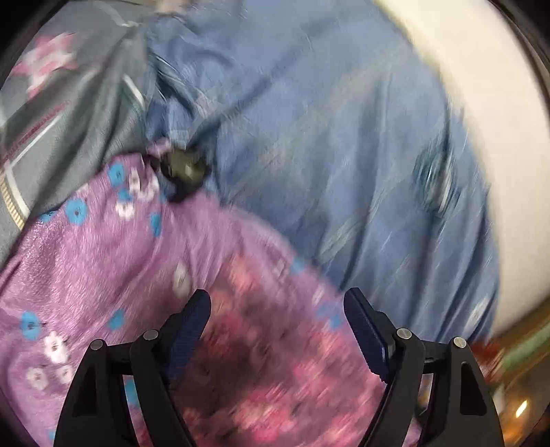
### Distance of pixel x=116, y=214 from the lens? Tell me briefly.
Its depth is about 13.3 centimeters.

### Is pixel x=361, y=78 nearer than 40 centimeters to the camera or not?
Yes

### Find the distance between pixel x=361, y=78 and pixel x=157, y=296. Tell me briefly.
That's roughly 37.5 centimeters.

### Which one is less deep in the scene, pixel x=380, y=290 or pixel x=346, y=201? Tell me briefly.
Pixel x=346, y=201 is the nearer one.

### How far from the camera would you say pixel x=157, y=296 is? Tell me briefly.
Looks like 14.0 centimeters.

